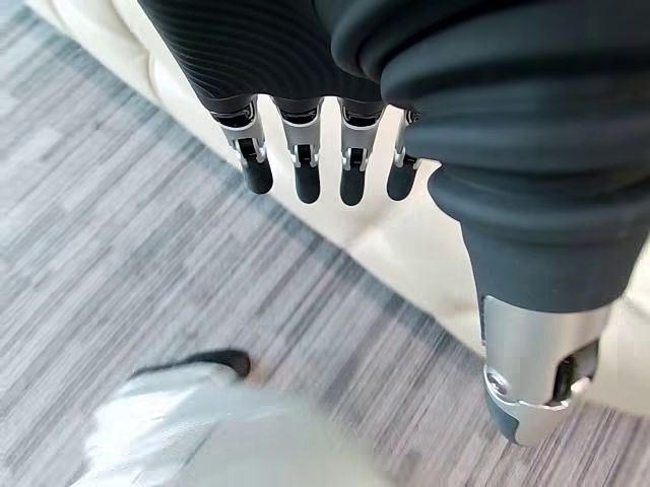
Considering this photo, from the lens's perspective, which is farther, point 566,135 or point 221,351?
point 221,351

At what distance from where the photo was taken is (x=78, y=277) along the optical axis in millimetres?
577

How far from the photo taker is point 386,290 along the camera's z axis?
651mm

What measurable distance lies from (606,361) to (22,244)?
2.903 ft

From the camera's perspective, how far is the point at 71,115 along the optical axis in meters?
0.616

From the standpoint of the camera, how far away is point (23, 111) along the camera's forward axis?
60.4cm

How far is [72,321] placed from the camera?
0.564m

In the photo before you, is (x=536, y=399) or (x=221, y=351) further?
(x=221, y=351)

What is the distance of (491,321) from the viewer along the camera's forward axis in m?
0.070

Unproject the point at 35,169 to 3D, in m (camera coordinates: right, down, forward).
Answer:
(-0.558, -0.174, 0.591)

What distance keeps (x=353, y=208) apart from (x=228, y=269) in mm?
331

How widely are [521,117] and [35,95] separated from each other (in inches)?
34.85

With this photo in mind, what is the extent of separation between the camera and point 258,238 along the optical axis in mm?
630

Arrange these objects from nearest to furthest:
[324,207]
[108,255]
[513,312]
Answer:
[513,312] < [324,207] < [108,255]

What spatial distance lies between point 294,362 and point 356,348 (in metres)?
0.125

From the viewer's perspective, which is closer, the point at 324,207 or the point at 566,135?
the point at 566,135

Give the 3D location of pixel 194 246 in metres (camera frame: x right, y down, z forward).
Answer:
(-0.266, -0.031, 0.612)

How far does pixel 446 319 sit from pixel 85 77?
83.1cm

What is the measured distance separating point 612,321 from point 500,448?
0.489 m

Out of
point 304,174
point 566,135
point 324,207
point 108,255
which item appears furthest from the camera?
point 108,255

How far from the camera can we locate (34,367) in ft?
1.786

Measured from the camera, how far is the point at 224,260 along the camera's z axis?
61.6 cm

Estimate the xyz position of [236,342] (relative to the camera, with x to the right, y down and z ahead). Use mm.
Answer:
(-181, 151, 596)
